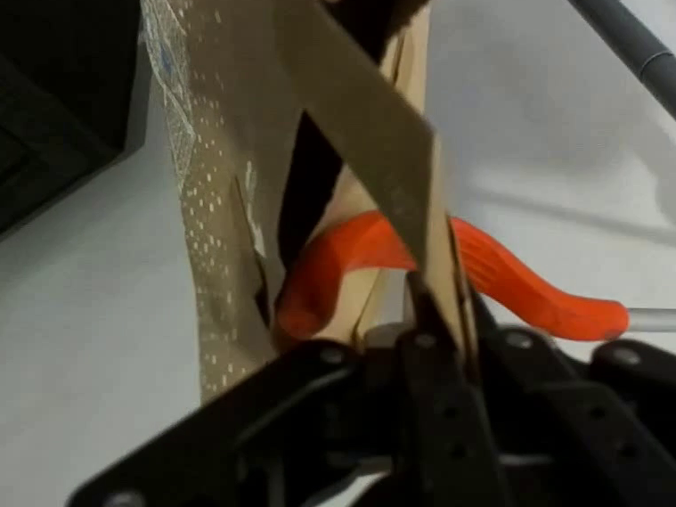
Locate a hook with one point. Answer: 515,280
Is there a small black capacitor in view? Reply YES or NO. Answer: NO
